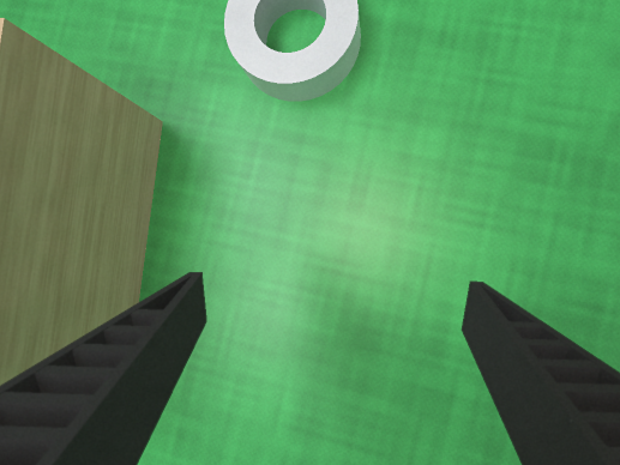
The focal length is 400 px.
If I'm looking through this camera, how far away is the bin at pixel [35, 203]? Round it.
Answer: around 14 centimeters
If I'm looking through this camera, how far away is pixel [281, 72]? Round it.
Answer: around 17 centimeters
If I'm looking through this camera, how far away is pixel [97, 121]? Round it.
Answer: around 16 centimeters
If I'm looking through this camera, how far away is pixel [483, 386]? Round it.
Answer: around 17 centimeters
